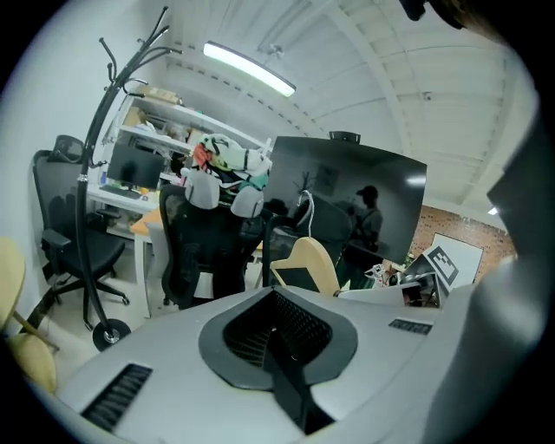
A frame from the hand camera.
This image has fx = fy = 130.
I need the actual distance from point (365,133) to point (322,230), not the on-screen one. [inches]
103.2 in
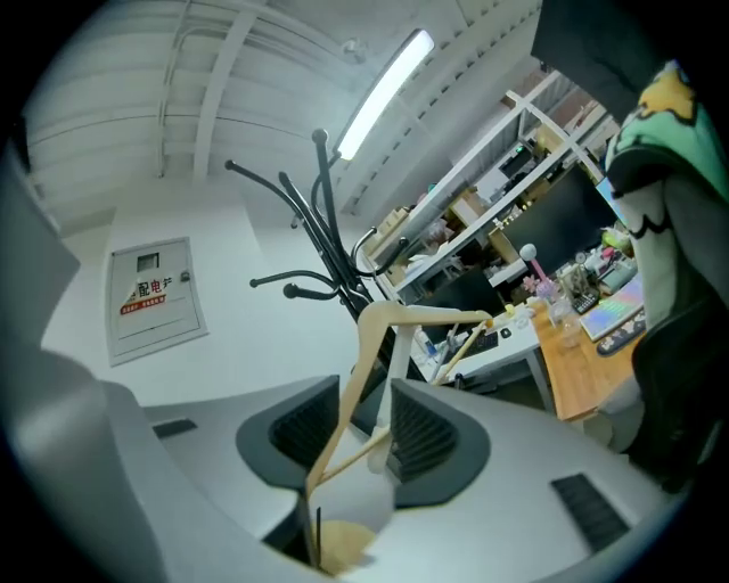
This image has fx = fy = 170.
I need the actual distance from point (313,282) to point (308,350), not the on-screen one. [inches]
23.4 in
